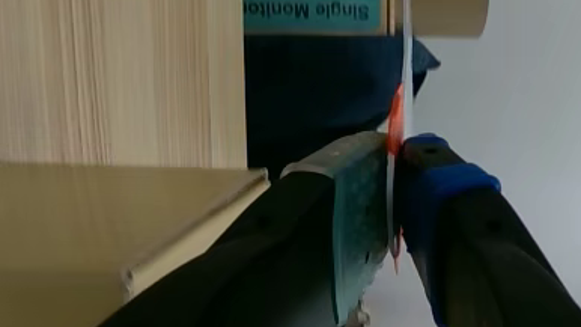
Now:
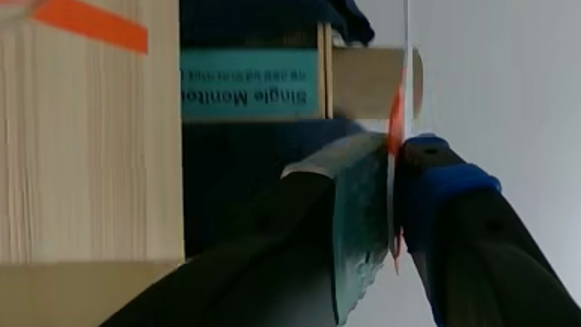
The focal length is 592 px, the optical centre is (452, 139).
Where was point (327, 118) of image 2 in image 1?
[388, 34]
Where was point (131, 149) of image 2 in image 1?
[195, 58]
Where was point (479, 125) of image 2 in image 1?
[540, 50]
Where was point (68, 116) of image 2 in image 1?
[132, 21]
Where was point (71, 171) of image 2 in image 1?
[137, 76]
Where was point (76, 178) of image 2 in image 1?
[141, 84]
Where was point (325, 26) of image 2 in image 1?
out of view
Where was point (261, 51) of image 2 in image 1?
out of view
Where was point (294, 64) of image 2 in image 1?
out of view
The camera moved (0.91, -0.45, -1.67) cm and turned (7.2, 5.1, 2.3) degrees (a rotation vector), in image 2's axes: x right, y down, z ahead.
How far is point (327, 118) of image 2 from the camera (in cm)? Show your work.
In image 1: (388, 34)
Lens distortion: small
Without the rotation = (388, 34) rotated by (-7.2, -5.1, -2.3) degrees = (333, 112)
Disparity in x = 333 - 327 = 6 px, too small to triangulate
Depth by eye ≈ 58.1 cm
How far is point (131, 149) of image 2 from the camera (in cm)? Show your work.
In image 1: (195, 58)
Lens distortion: small
Without the rotation = (195, 58) rotated by (-7.2, -5.1, -2.3) degrees = (130, 143)
Disparity in y = 143 - 149 = -6 px, too small to triangulate
Depth by eye ≈ 39.3 cm
